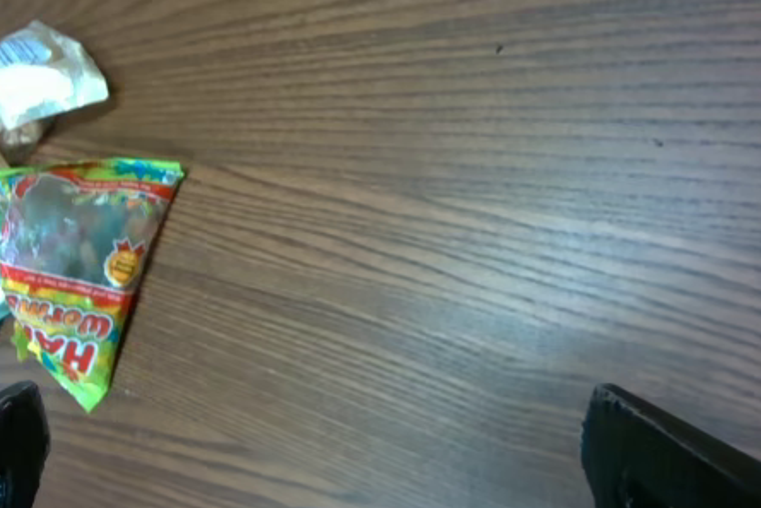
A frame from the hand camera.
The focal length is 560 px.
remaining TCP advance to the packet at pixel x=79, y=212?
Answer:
256 millimeters
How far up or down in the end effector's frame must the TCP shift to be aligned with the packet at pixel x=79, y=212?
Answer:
82 millimeters down
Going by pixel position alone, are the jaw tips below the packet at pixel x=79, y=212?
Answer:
yes
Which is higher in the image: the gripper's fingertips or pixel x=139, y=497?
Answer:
the gripper's fingertips
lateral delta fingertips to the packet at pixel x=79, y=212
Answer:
154 millimeters to the left
